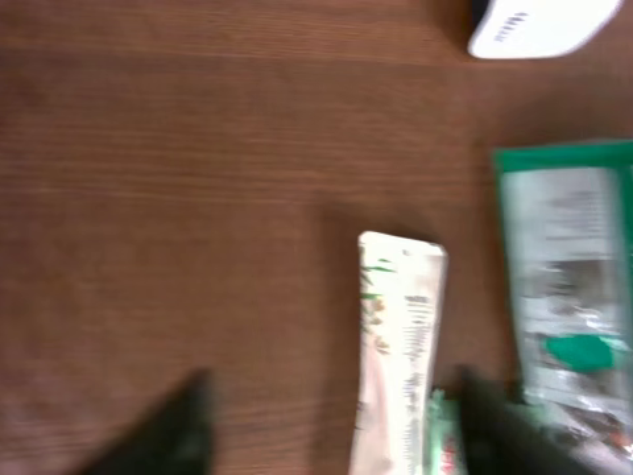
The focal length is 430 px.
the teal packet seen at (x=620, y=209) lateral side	right
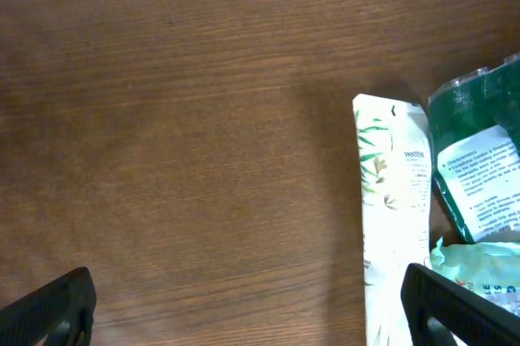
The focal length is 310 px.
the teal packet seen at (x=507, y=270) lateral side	right
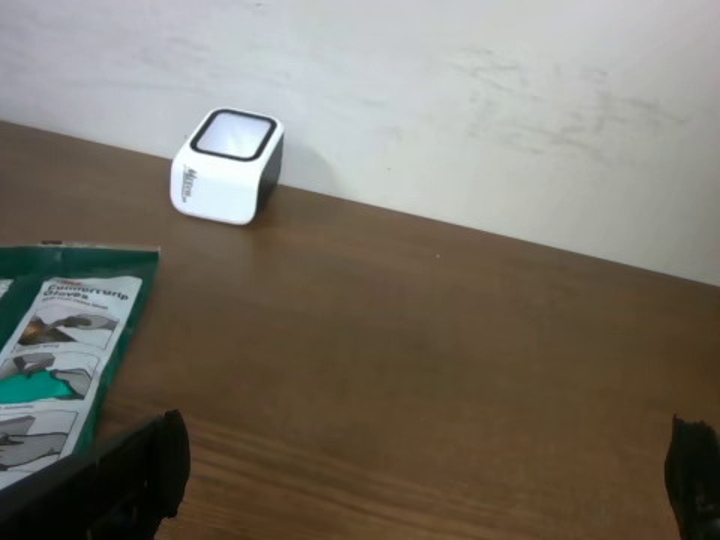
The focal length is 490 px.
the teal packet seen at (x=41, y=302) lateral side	left
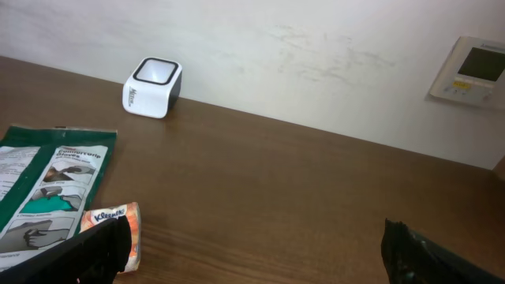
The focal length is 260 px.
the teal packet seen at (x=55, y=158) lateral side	left
